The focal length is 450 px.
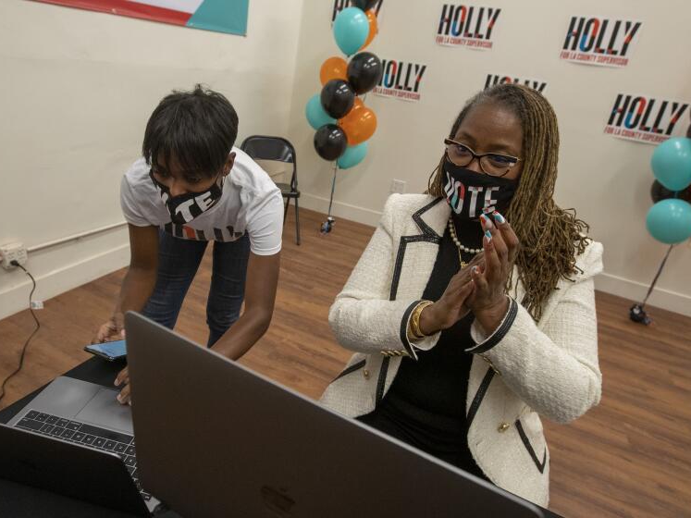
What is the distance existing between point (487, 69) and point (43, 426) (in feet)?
11.9

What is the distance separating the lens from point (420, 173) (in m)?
3.96

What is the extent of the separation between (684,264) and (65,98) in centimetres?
414

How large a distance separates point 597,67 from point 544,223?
2.88 m

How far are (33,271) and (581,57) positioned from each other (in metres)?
3.73

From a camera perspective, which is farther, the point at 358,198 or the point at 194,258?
the point at 358,198

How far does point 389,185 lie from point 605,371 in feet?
7.65

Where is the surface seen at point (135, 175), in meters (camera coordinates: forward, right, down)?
(1.17, -0.54, -0.22)

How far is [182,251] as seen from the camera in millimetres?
1470

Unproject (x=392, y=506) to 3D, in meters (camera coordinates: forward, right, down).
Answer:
(0.38, 0.04, 0.21)

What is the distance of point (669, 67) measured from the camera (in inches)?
118

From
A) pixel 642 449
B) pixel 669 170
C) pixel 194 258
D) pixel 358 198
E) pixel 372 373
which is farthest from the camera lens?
pixel 358 198

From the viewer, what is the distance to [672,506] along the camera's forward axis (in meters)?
1.74

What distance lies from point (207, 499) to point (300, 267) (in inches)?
107

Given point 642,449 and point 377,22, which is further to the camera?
point 377,22

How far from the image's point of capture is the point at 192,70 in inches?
113

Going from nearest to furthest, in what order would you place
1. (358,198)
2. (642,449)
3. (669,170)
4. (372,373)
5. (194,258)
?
(372,373), (194,258), (642,449), (669,170), (358,198)

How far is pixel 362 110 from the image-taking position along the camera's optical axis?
3.58m

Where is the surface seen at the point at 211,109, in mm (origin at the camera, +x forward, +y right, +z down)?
(999, -296, -331)

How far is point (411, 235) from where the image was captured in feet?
3.59

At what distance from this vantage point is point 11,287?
2.22 meters

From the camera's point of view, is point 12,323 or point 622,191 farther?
point 622,191

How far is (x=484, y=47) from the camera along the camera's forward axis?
3.46 meters
